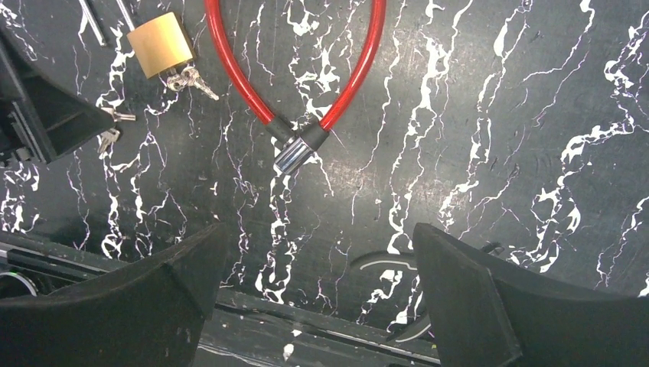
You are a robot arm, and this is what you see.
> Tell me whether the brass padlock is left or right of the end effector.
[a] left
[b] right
a
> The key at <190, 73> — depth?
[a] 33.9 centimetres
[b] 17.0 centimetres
a
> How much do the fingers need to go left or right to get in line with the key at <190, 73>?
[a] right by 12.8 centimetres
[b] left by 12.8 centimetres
b
